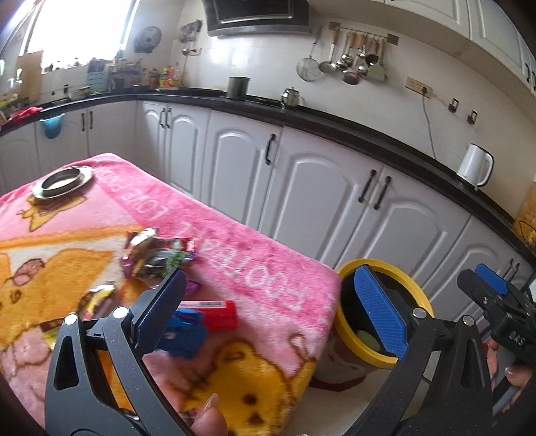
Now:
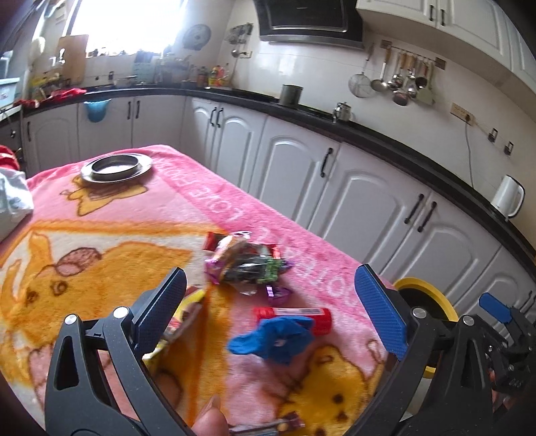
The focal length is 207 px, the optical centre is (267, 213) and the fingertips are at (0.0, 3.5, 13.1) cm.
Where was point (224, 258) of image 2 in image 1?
[132, 255]
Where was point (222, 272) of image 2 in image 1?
[134, 268]
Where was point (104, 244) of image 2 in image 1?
[47, 254]
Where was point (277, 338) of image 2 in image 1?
[167, 331]
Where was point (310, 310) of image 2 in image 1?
[211, 303]
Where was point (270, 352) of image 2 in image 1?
[163, 345]
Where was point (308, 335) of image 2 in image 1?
[198, 328]
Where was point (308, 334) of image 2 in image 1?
[197, 327]
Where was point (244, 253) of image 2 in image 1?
[156, 248]
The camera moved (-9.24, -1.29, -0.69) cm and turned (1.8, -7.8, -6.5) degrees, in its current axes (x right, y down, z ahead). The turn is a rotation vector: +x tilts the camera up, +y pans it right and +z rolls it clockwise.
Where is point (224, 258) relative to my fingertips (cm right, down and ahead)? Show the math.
Same point in image 1: (132, 255)
Lens distortion: too large to triangulate
Depth ≈ 24.5 cm
Right of the camera ≈ -5.3 cm
Down from the camera ≈ 5.5 cm
From the fingertips = (right, down, depth) - fingertips = (-5.3, 5.5, 24.5) - (0.0, 3.5, 13.1) = (-5.3, 2.0, 11.4) cm
Between the fingers? no
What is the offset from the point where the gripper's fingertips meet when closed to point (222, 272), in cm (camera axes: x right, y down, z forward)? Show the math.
Same point in image 1: (134, 268)
Lens distortion: too large to triangulate
Depth ≈ 24.0 cm
Right of the camera ≈ -5.5 cm
Down from the camera ≈ 7.1 cm
From the fingertips = (right, down, depth) - fingertips = (-5.5, 7.1, 24.0) - (0.0, 3.5, 13.1) = (-5.5, 3.6, 10.9) cm
Between the fingers? no
